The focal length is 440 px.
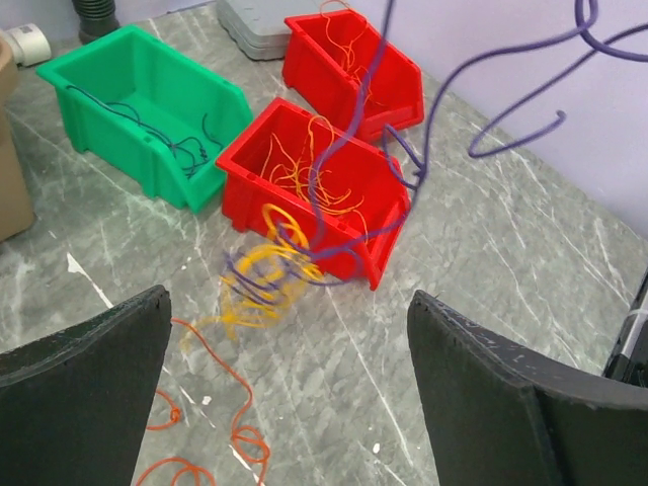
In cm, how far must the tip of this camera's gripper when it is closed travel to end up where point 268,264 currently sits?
27.4

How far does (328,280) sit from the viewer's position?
0.433m

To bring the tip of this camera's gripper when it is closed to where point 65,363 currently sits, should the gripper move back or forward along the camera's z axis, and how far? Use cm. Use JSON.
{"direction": "back", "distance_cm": 6.6}

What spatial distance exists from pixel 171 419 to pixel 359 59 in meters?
0.507

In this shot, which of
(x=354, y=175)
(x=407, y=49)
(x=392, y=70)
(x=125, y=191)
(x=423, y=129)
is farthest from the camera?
(x=407, y=49)

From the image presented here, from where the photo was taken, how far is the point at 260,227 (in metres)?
0.430

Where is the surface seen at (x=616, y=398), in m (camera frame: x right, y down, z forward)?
(0.040, 0.021, 0.060)

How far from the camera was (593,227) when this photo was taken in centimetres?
61.4

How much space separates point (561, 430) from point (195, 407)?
12.48 inches

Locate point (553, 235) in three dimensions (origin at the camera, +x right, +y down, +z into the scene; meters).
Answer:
(0.297, -0.010, 0.576)

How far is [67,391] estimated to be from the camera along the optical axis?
3.27 inches

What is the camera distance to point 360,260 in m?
0.393

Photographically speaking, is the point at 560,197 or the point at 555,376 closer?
the point at 555,376

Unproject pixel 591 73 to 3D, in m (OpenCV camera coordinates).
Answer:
(0.365, -0.232, 0.608)

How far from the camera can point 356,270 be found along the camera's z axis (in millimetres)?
418

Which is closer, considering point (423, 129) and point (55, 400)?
point (55, 400)

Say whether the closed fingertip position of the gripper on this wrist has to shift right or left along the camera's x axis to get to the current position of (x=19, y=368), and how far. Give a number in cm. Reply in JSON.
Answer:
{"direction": "left", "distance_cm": 4.4}

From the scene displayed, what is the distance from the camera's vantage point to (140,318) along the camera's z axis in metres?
0.120

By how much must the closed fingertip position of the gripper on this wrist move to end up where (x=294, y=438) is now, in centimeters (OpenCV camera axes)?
(-1.2, 13.5, 19.2)

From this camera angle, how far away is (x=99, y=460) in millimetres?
97

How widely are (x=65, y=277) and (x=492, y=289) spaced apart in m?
0.428

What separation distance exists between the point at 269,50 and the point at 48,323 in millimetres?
440

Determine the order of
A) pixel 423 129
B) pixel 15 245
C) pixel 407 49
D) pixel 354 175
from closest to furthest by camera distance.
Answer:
pixel 15 245
pixel 354 175
pixel 423 129
pixel 407 49

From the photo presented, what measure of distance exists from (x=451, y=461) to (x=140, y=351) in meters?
0.086

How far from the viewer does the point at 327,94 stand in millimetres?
543

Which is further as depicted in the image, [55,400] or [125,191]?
[125,191]

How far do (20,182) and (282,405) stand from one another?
0.269 meters
